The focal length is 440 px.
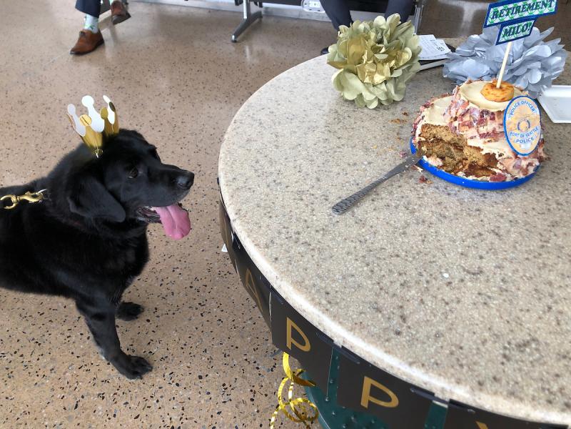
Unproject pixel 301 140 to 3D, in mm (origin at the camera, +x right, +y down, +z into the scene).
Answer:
(38, -173, 1022)

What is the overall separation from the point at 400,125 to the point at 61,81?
2585 mm

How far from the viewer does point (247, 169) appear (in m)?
0.94

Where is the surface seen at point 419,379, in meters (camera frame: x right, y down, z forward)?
(0.18, 0.23, 0.60)

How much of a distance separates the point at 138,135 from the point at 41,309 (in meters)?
0.83

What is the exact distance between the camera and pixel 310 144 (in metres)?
1.01

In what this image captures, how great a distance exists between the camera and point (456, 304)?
0.68 meters

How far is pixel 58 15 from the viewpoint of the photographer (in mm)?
3797

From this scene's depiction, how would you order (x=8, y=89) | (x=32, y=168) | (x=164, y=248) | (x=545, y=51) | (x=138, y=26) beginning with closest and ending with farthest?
(x=545, y=51)
(x=164, y=248)
(x=32, y=168)
(x=8, y=89)
(x=138, y=26)

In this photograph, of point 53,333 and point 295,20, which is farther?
point 295,20

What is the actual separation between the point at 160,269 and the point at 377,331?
4.03ft

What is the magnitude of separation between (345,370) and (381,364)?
0.26ft

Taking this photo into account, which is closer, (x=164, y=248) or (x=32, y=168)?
(x=164, y=248)

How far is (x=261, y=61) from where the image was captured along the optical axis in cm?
307

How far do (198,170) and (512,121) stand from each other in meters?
1.56

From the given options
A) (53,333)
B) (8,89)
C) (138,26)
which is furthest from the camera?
(138,26)

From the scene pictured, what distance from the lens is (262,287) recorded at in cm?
81

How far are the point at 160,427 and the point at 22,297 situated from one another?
0.77m

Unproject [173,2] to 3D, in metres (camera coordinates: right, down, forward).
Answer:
(-1.00, -1.89, 3.90)

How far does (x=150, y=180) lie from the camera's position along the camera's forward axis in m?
1.12

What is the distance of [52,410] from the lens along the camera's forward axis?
130cm

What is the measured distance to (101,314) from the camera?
125cm

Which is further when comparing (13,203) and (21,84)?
(21,84)
